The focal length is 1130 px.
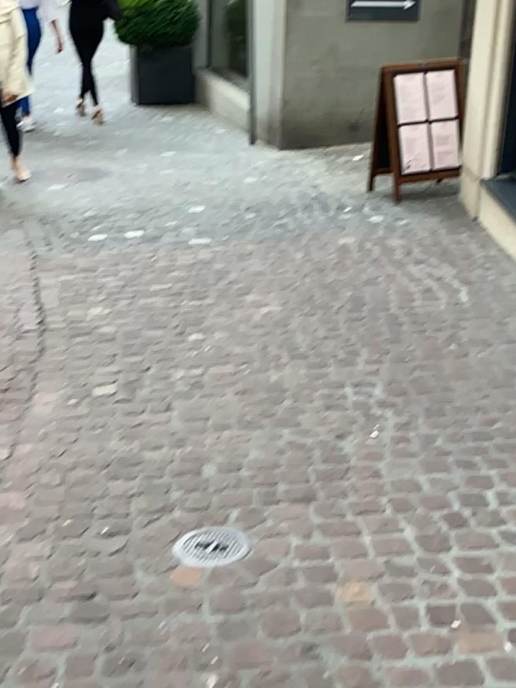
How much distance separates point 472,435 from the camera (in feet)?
12.2

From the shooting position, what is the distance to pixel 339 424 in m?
3.80

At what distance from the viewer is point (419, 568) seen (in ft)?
9.59

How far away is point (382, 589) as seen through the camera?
2.82 metres

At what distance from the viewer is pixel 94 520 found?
3.19 meters

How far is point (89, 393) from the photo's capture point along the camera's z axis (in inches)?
161

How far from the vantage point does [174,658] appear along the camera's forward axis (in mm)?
2546

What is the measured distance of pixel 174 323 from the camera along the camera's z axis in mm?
4832
